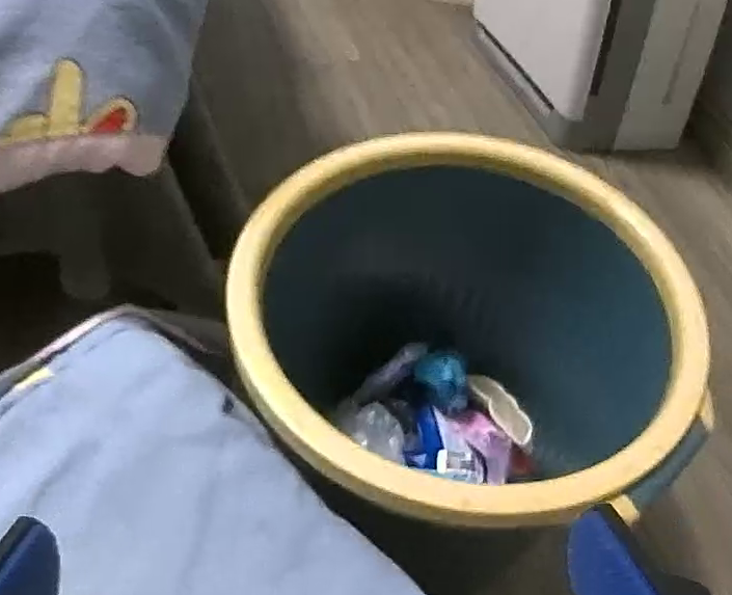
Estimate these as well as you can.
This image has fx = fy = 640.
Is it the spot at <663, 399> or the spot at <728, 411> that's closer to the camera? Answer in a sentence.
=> The spot at <663, 399> is nearer the lens.
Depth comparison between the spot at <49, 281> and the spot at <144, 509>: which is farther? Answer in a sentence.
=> The spot at <49, 281> is the more distant one.
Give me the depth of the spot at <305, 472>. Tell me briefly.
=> Roughly 0.288 meters.
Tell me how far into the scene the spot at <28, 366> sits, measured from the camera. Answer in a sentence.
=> I'd say 0.309 meters.
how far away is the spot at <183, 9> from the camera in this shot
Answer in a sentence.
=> The spot at <183, 9> sits about 0.305 meters away.
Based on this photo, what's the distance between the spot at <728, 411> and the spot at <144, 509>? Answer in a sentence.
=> The distance is about 0.595 meters.
